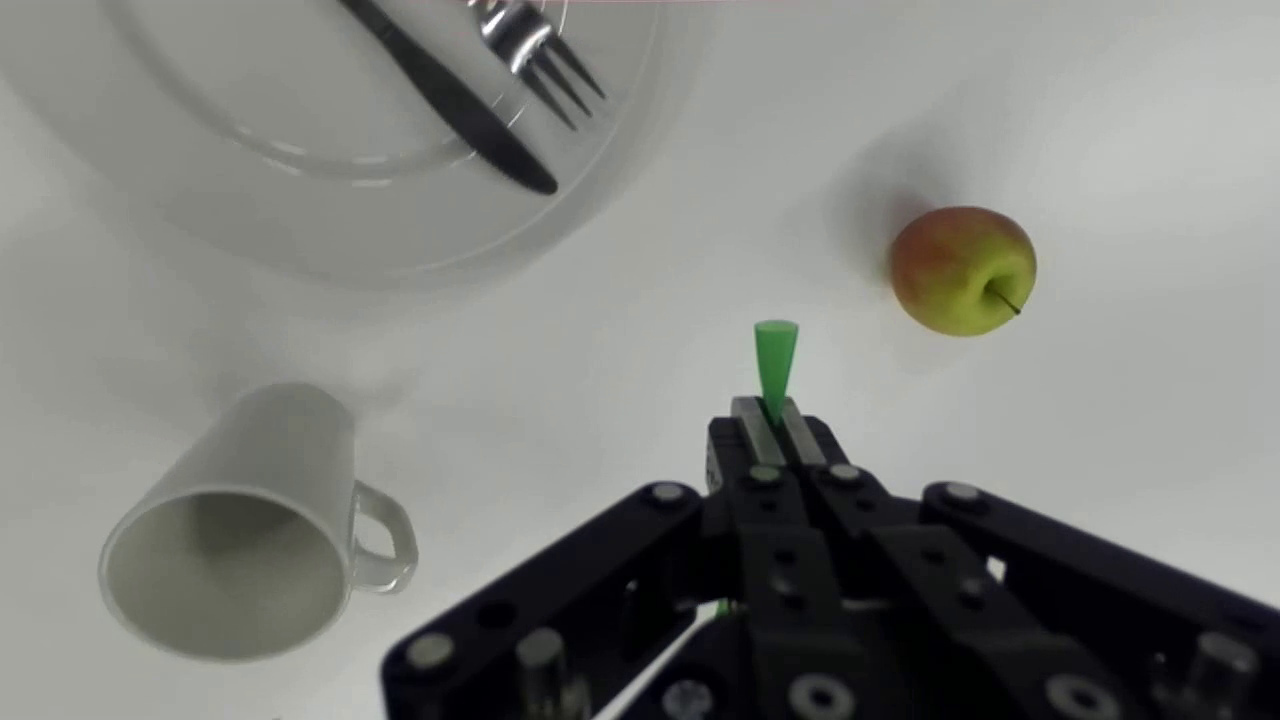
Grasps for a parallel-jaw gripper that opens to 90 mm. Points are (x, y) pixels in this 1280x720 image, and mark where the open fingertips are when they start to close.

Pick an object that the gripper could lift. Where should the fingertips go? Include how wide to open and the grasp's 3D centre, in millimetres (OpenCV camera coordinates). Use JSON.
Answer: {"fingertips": [[911, 340], [1008, 192]], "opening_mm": 88, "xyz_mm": [173, -47, 362]}

